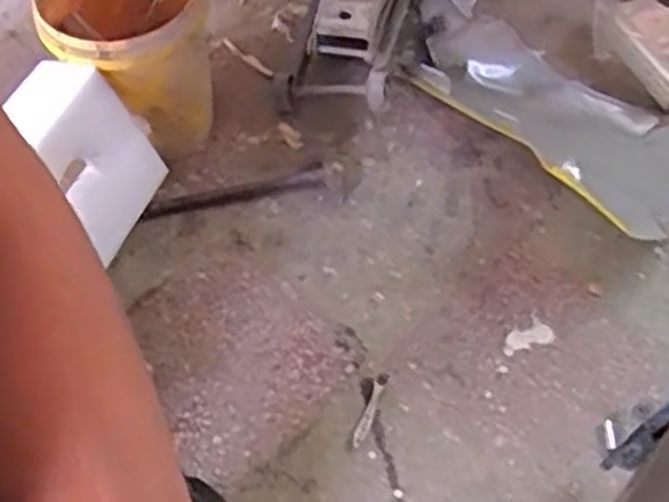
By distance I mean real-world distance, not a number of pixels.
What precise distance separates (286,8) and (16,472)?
178.7 cm

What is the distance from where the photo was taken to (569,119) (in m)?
1.773

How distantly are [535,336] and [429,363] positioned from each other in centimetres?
21.0

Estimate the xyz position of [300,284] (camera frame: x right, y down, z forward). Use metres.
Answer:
(-0.065, 0.065, 1.600)

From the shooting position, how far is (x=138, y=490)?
0.356 m

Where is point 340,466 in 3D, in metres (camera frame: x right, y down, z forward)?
(0.009, 0.362, 1.402)

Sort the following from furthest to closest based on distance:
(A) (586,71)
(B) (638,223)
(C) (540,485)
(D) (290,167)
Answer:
1. (A) (586,71)
2. (D) (290,167)
3. (B) (638,223)
4. (C) (540,485)

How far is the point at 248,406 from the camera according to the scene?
1.457 m

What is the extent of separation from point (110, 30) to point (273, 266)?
56.1 cm

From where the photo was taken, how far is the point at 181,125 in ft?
5.637

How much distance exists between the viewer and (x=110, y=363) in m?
0.355

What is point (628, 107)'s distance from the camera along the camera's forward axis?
1.857 meters

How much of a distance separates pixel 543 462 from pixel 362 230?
21.79 inches

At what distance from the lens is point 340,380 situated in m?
1.480

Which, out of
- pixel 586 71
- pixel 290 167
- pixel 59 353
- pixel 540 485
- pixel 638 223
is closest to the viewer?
pixel 59 353

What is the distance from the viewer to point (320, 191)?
1701 millimetres

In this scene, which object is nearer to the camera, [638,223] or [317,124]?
[638,223]

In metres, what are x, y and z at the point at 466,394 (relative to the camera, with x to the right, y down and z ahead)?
(0.233, 0.254, 1.479)

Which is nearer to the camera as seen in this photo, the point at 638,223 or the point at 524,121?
the point at 638,223

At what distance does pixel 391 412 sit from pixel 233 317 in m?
0.343

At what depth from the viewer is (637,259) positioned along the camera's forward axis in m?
1.623

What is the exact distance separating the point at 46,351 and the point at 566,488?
3.944ft
